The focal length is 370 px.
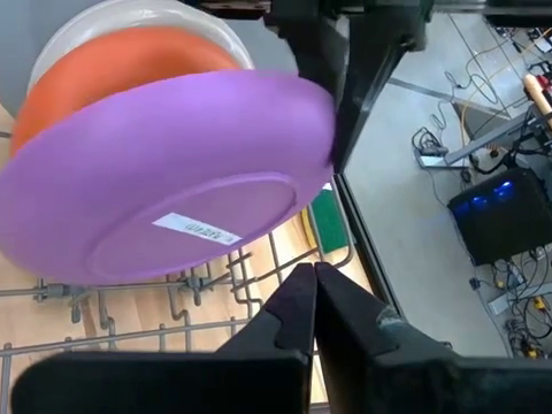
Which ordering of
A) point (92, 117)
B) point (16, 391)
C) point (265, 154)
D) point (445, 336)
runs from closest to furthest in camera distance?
point (16, 391), point (92, 117), point (265, 154), point (445, 336)

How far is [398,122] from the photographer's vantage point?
8.430ft

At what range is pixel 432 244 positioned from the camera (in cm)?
217.3

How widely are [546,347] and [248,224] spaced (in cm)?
280.7

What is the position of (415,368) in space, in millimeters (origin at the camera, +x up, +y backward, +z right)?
(-19, -44, 17)

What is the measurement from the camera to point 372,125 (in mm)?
2343

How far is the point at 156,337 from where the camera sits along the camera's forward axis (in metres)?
0.329

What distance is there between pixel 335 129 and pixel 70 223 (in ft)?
0.427

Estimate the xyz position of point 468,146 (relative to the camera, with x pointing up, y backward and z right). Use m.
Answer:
(0.431, -2.635, 1.373)

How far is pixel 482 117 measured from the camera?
11.140ft

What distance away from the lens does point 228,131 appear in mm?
148

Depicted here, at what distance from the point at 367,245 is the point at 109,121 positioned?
444mm

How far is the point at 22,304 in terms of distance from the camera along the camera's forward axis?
285 mm

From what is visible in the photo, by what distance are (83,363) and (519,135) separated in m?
2.902

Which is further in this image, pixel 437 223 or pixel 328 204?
pixel 437 223

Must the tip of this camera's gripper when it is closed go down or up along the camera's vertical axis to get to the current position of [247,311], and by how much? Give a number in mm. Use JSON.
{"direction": "down", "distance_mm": 92}

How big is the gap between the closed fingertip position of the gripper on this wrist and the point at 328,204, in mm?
404

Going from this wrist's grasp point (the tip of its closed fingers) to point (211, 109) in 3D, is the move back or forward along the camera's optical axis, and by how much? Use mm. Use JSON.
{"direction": "forward", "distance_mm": 34}

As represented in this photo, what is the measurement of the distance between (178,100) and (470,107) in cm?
380.1

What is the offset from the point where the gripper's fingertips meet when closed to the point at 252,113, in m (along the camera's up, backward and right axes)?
(0.057, -0.043, -0.020)

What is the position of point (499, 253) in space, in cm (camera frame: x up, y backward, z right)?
(-28.4, -224.3, 136.3)

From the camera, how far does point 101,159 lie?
138 millimetres

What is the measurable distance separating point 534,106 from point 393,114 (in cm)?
83.3

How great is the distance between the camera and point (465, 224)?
7.834ft

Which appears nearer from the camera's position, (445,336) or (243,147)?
(243,147)

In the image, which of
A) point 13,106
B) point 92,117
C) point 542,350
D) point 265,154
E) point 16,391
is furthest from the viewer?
point 542,350

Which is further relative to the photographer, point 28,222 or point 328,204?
point 328,204
